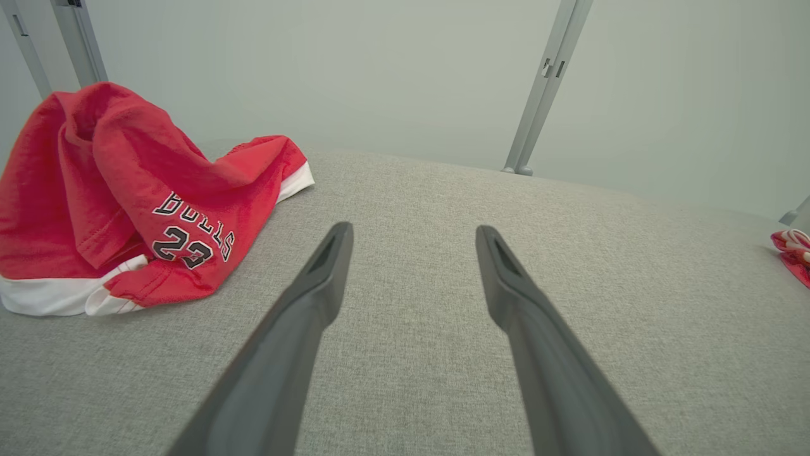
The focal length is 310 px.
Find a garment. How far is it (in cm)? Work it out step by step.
Pixel: (133, 219)
Endpoints: (156, 107), (156, 304)
Size in pixels = 304 - 107 = 197 px
True size: about 12.9 cm
Distance from the camera = focal length * true size / size in pixels = 310 * 12.9 / 197 = 20.3 cm
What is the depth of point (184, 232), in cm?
20.4
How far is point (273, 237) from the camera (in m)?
0.272
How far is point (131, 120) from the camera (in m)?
0.188
